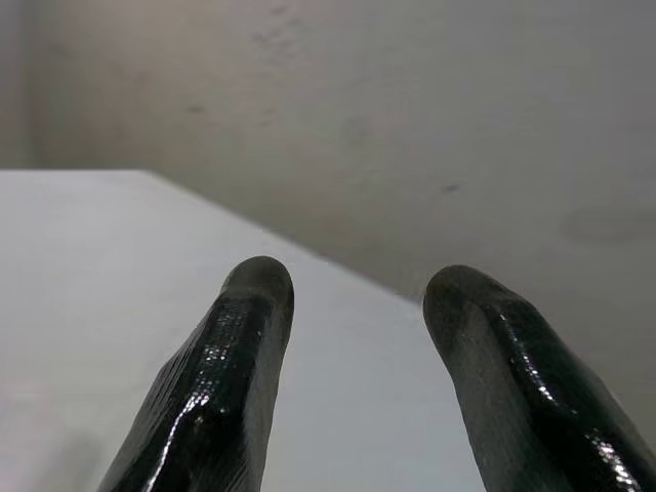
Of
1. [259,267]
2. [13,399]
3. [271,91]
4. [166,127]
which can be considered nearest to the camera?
[259,267]

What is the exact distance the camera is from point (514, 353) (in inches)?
2.55

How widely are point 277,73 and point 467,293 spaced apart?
2.479 ft

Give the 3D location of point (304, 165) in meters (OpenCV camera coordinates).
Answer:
(-0.055, -0.141, 0.764)

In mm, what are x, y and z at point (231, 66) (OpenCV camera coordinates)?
(-200, -338, 792)

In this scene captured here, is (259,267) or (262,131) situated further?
(262,131)

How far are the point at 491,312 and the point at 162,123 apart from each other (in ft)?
3.31

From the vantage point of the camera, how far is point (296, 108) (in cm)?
75.3

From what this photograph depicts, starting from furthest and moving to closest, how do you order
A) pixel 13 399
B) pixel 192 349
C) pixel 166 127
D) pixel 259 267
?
pixel 166 127 > pixel 13 399 > pixel 259 267 > pixel 192 349

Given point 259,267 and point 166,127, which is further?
point 166,127

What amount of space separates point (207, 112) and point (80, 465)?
0.75 metres

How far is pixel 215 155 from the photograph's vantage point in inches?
33.44

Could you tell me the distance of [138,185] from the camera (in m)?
0.74

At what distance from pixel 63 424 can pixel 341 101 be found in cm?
62.8

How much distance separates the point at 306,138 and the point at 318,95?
0.08 m

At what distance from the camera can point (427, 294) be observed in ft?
0.34

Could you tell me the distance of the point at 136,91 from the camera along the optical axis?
99.2 centimetres

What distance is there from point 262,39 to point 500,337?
0.81 metres

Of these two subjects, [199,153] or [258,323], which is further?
[199,153]

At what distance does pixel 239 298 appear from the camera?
0.07 m

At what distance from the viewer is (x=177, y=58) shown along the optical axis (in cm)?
86.8

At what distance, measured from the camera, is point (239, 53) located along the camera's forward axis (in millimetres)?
779

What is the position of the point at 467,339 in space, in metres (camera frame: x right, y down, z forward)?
(0.026, 0.019, 0.080)
